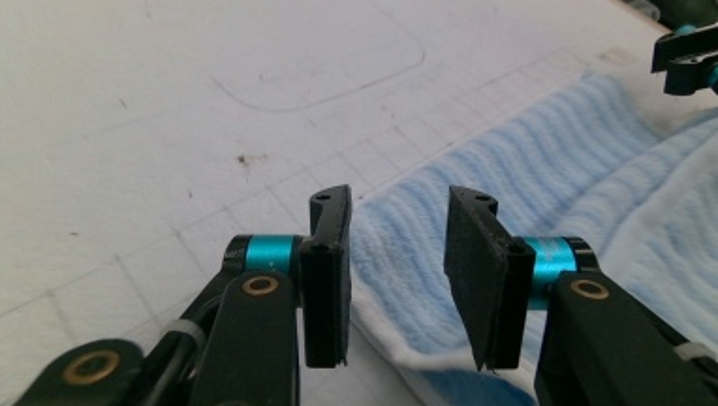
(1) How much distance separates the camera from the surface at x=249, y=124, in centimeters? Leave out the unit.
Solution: 18.6
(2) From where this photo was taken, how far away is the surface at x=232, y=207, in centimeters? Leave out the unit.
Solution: 15.7
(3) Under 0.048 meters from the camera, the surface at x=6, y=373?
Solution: No.
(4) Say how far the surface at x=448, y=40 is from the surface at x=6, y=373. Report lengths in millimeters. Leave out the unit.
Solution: 290
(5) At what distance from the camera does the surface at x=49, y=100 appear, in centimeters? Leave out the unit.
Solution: 16.4
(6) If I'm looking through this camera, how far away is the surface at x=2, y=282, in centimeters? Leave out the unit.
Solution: 11.9
